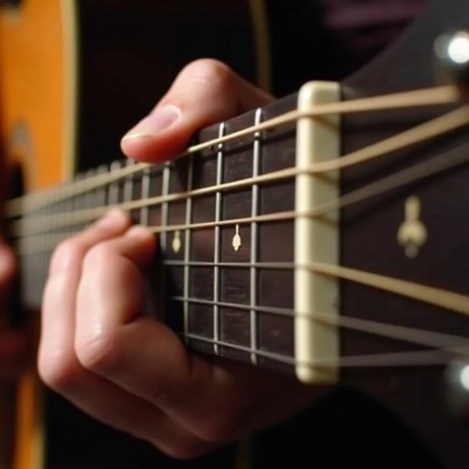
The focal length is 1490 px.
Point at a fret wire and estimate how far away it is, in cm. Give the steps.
Position in the image: (255, 241)
Edge pixels: (253, 363), (259, 108)
Apparent size = sqrt((259 - 253)**2 + (363 - 108)**2) = 255 px
Actual size ~ 4.9 cm
Depth = focal length * actual size / apparent size = 1490 * 4.9 / 255 = 28.6 cm
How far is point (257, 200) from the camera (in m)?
0.286
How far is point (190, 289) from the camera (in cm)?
32.2
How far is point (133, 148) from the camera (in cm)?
34.0
